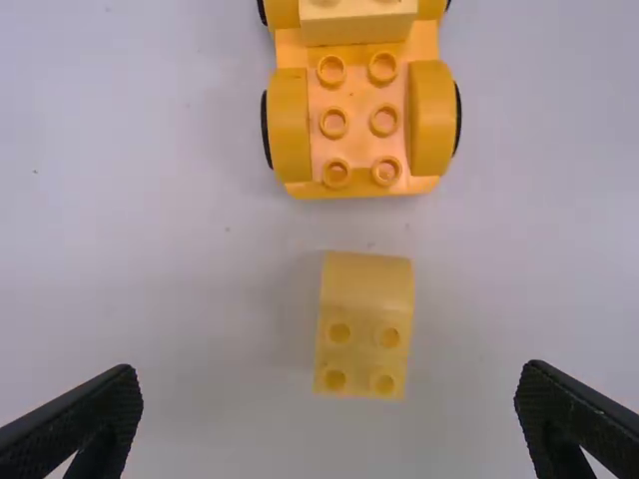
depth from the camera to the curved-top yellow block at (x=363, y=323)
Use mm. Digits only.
133

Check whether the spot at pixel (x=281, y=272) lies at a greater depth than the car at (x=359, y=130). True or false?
True.

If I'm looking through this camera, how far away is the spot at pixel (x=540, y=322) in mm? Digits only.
151

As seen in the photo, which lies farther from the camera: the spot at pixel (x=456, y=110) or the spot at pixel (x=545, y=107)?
spot at pixel (x=545, y=107)

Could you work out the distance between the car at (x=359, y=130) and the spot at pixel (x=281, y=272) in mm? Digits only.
62

